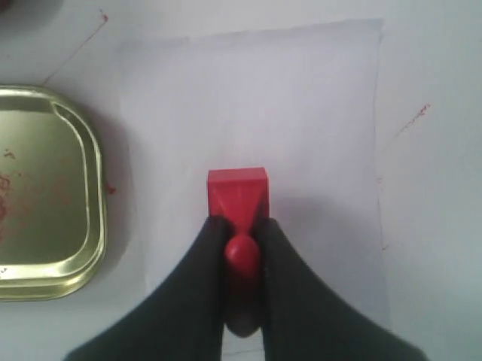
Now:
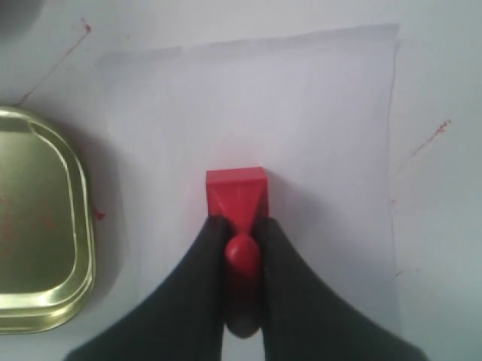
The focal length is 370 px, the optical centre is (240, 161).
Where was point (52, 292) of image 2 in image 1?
[65, 263]
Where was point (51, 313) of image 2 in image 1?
[64, 283]
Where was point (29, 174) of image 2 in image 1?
[49, 151]
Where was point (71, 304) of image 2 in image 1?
[83, 274]
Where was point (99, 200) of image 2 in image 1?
[111, 176]
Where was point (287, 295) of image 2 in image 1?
on the gripper
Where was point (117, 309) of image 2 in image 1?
[126, 278]
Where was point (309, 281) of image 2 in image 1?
on the gripper
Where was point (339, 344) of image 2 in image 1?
on the gripper
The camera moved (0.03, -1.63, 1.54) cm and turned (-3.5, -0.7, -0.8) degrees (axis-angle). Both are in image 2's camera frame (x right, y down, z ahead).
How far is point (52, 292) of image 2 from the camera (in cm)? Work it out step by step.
In image 1: (65, 263)
Lens distortion: small
Corrected for the turn = (65, 263) rotated by (3.5, 0.7, 0.8) degrees = (72, 236)
Disparity in y = 236 - 292 = -56 px
Pixels from centre = 236 - 161 = 75 px
Depth = (focal length · move down - pixels from centre · move ahead) / disparity = (370 · (-1.63) - 75 · 1.54) / (-56) = (-603.1 - 115.5) / (-56) = -718.6 / (-56) = 12.8 cm
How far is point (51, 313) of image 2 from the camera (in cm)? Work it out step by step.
In image 1: (64, 283)
Lens distortion: small
Corrected for the turn = (64, 283) rotated by (3.5, 0.7, 0.8) degrees = (71, 255)
Disparity in y = 255 - 313 = -58 px
Pixels from centre = 255 - 161 = 94 px
Depth = (focal length · move down - pixels from centre · move ahead) / disparity = (370 · (-1.63) - 94 · 1.54) / (-58) = (-603.1 - 144.76) / (-58) = -747.86 / (-58) = 12.9 cm
